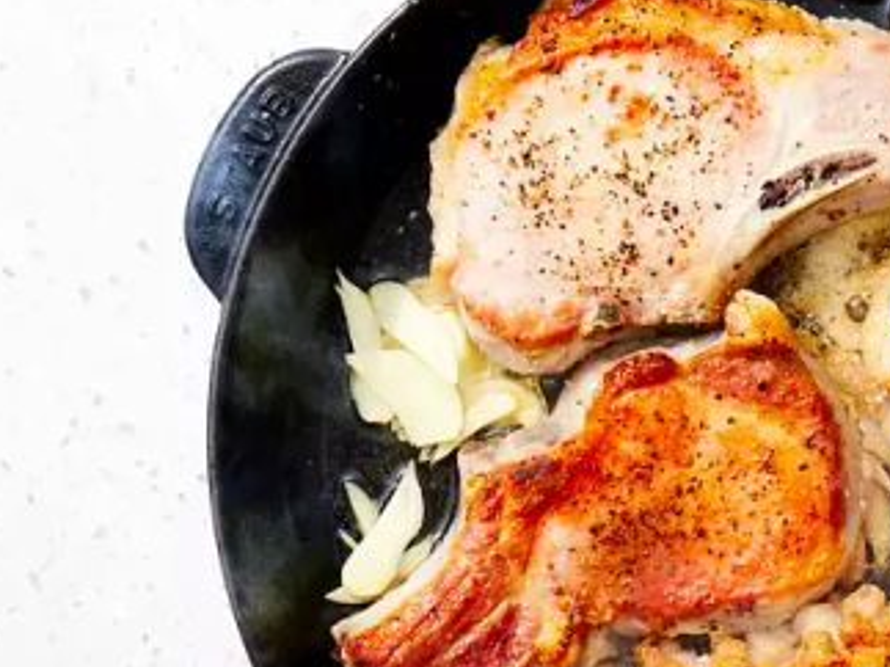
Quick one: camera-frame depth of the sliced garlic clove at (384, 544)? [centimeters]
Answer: It's about 86.8 centimetres away.
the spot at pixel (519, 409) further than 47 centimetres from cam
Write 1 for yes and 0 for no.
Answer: 1
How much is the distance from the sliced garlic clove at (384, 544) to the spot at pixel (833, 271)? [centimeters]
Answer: Around 14.7 centimetres.
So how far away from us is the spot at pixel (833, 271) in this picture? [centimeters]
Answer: 88.0 centimetres from the camera.
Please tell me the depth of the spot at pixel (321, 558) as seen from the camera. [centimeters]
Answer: Around 87.0 centimetres.
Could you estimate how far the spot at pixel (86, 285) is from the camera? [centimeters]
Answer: Estimated at 91.8 centimetres.
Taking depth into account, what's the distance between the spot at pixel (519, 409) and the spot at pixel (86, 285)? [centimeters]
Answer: Somewhere around 14.2 centimetres.
